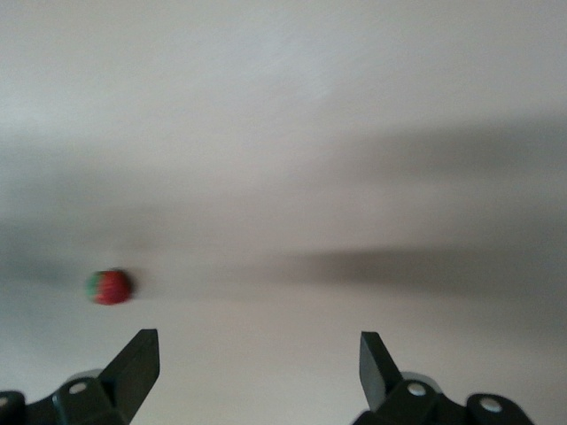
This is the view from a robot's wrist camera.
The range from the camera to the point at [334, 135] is 23.5 centimetres.
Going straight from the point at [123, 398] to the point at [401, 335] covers 21.0 centimetres.
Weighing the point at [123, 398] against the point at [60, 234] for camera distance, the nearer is the point at [123, 398].
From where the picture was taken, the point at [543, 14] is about 18.5 centimetres away.
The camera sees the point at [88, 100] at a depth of 28.1 centimetres.
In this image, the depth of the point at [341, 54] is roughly 21.8 centimetres.
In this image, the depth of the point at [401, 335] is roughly 26.5 centimetres.
